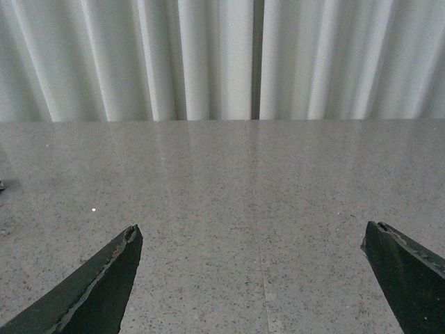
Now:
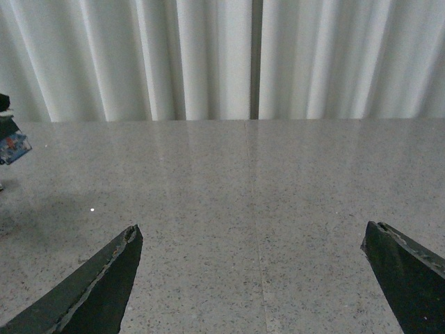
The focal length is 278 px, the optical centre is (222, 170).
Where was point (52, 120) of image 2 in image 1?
[53, 120]
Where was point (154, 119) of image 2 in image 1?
[155, 119]
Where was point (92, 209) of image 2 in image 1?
[93, 209]
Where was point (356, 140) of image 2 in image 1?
[357, 140]
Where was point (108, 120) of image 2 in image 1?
[109, 120]
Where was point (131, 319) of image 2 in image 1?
[133, 320]
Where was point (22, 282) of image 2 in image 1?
[24, 281]
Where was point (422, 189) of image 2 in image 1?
[423, 190]
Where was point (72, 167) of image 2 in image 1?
[73, 167]
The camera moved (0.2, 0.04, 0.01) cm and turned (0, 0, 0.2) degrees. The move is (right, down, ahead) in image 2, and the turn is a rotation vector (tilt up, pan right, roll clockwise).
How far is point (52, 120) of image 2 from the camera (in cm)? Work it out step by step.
Match in image 1: (53, 120)
Lens distortion: small
With the camera's turn undone = (53, 120) rotated by (0, 0, -0.2) degrees = (53, 121)
Disparity in x = 53 - 52 = 1 px, too small to triangulate
Depth: about 68.3 cm
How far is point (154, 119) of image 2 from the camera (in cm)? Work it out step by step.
Match in image 1: (155, 119)
Lens distortion: small
With the camera's turn undone = (155, 119) rotated by (0, 0, -0.2) degrees = (155, 119)
Disparity in x = 155 - 154 = 1 px, too small to triangulate
Depth: about 68.5 cm
